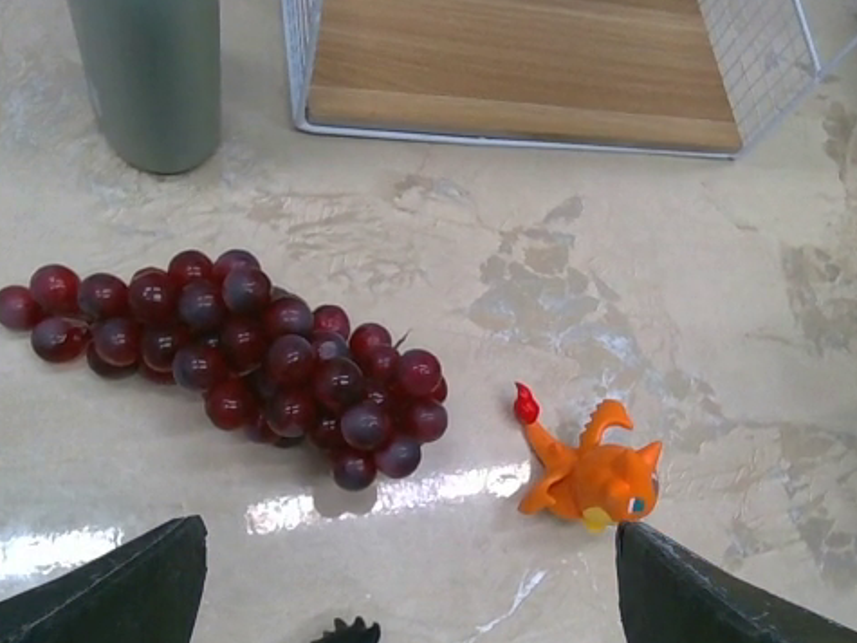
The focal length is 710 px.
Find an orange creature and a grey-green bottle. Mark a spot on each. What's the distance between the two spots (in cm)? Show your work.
Orange creature: pixel (601, 484), depth ≈ 32.2 cm
Grey-green bottle: pixel (148, 33), depth ≈ 27.6 cm
Offset across the image ≈ 26.3 cm
Depth offset = 32.2 - 27.6 = 4.6 cm
Distance = sqrt(offset across the image^2 + depth offset^2) = sqrt(26.3^2 + 4.6^2) = 26.7 cm
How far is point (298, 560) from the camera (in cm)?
32.4
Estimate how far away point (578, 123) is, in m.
0.434
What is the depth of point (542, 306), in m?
0.402
